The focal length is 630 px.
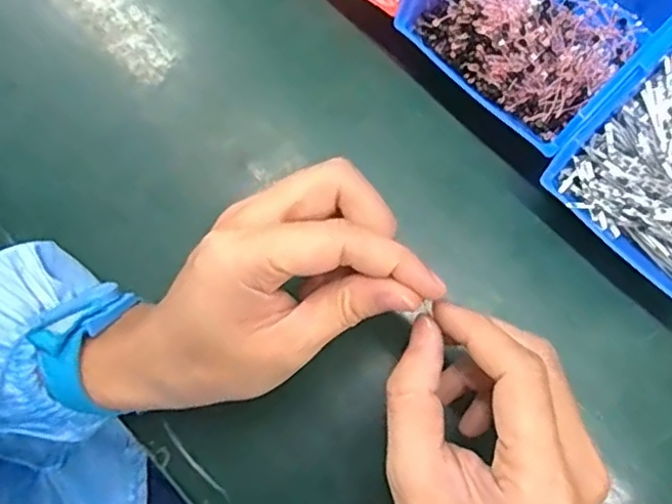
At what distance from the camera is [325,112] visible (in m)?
0.397

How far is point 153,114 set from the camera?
1.295ft

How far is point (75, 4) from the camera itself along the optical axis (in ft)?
1.363

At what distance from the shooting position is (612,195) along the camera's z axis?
12.66 inches

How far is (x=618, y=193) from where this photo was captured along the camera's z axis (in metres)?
0.321

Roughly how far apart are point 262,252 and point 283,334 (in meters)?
0.038

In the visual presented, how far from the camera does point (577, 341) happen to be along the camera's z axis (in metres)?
0.342

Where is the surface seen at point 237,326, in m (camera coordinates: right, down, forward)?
(-0.037, 0.028, 0.254)

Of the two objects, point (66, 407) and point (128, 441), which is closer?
point (66, 407)

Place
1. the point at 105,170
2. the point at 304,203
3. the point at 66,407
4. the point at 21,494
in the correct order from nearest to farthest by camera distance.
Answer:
the point at 304,203
the point at 66,407
the point at 105,170
the point at 21,494

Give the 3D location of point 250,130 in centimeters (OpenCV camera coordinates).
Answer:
(-5.2, -7.6, 39.6)

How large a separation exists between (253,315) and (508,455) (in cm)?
10.9

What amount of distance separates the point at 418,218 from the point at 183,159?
0.147 meters

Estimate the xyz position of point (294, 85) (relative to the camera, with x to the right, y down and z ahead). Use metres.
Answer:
(-0.025, -0.106, 0.399)

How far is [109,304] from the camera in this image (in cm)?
30.8

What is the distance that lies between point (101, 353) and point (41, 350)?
26 millimetres

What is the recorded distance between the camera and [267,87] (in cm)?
39.8

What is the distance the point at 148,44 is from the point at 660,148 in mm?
320

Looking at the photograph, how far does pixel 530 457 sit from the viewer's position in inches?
8.51

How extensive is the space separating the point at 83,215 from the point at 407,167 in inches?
7.53

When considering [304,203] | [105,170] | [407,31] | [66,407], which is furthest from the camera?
[105,170]

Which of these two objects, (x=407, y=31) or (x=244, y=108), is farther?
(x=244, y=108)

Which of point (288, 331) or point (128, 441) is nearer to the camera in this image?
point (288, 331)
